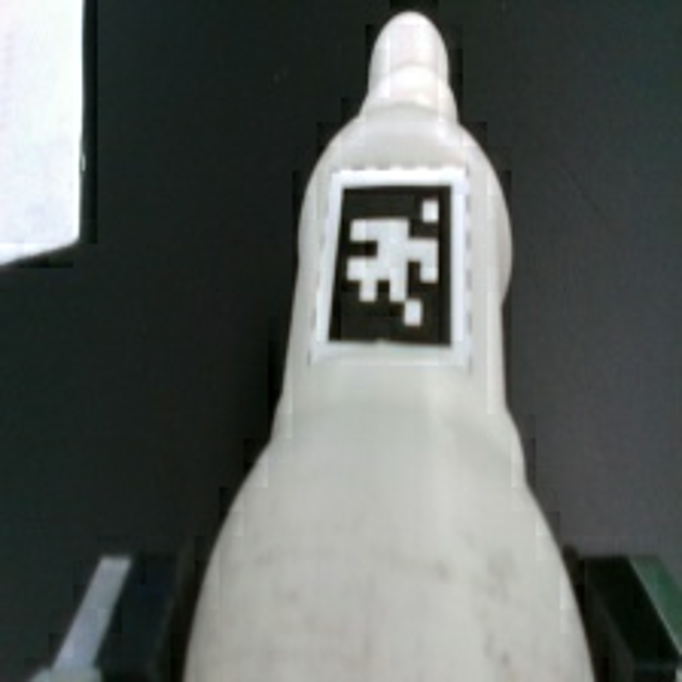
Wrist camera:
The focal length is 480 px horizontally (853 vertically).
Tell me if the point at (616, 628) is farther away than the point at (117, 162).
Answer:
nope
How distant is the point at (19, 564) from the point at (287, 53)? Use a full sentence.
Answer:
Between the point at (287, 53) and the point at (19, 564), the distance is 10.6 centimeters.
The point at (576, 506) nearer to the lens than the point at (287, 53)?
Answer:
yep
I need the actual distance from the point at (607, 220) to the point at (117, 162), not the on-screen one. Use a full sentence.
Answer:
The distance separating the point at (607, 220) and the point at (117, 162) is roughly 14.0 centimeters.
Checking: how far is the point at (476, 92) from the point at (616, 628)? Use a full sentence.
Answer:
The segment joining the point at (476, 92) and the point at (616, 628) has a length of 9.9 centimeters.
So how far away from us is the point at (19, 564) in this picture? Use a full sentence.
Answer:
The point at (19, 564) sits 11.2 centimeters from the camera.
